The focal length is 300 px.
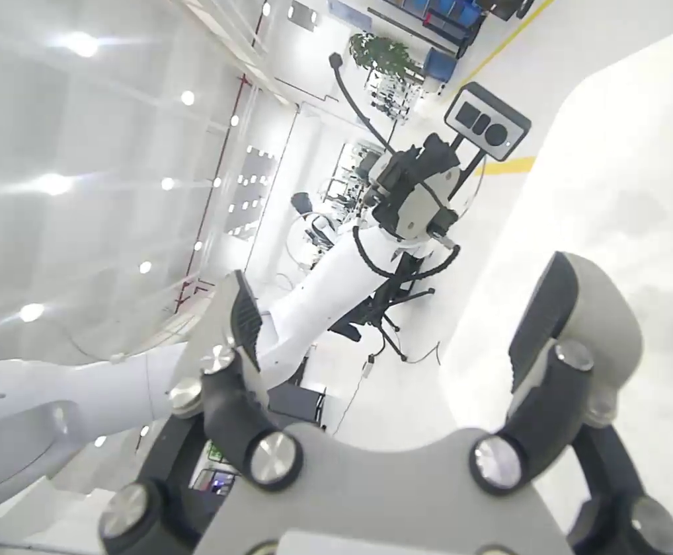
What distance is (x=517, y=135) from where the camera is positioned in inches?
8.37

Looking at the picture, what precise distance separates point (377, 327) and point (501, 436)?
2.753m

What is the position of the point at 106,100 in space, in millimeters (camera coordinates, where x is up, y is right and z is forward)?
(2518, -3136, 4553)

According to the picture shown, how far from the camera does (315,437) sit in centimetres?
6.8

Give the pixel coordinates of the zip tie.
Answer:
[353,99]

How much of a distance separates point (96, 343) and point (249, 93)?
5732 millimetres

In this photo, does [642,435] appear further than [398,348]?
No

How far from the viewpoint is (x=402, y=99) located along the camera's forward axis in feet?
18.228

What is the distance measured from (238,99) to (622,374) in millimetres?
8195

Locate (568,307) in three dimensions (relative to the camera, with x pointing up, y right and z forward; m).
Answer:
(-0.008, 0.062, 0.069)

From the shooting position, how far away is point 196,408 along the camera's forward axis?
0.085 metres

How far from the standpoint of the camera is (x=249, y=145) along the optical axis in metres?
7.012

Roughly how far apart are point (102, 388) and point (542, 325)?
0.525 m

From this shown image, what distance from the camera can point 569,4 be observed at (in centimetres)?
167.2

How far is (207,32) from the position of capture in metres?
5.512

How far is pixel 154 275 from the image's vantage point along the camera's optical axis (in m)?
6.651

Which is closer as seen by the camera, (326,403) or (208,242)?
(326,403)

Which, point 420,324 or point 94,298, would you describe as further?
point 94,298
